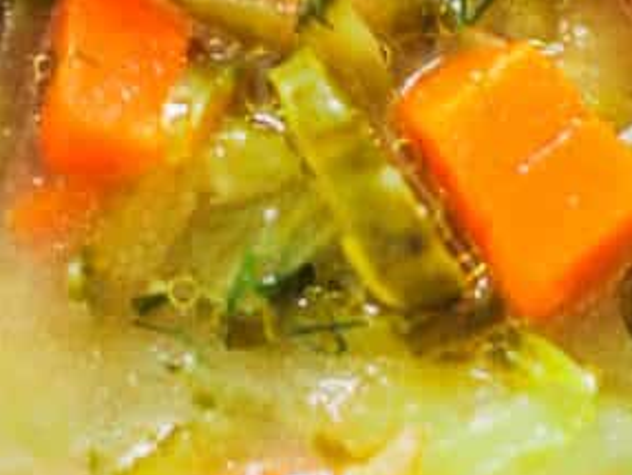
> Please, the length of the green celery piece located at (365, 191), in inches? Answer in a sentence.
I'd put the green celery piece located at (365, 191) at 0.9 in.
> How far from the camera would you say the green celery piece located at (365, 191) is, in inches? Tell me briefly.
About 12.3 in from the camera.
